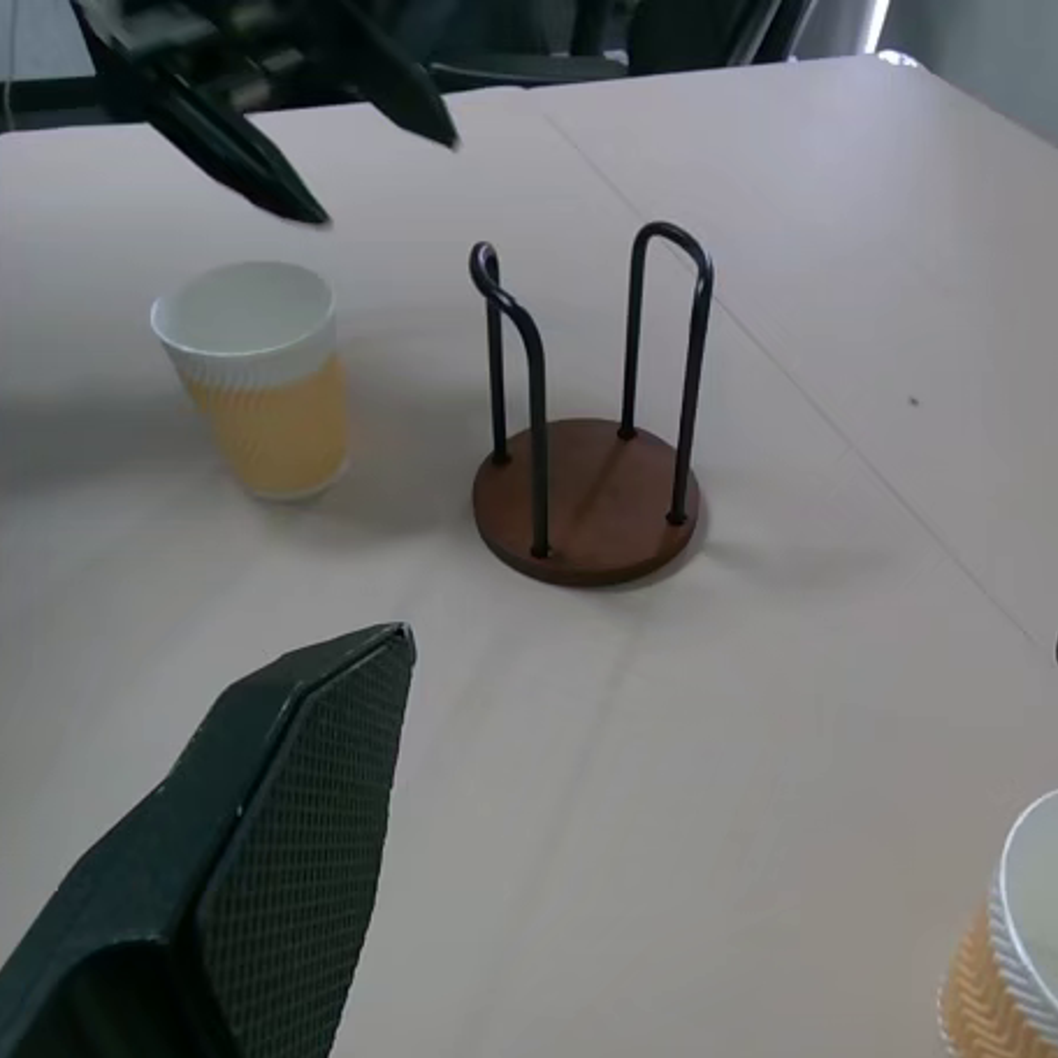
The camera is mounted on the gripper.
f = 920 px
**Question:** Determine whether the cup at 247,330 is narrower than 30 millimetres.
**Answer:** no

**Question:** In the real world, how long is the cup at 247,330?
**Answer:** Somewhere around 101 millimetres.

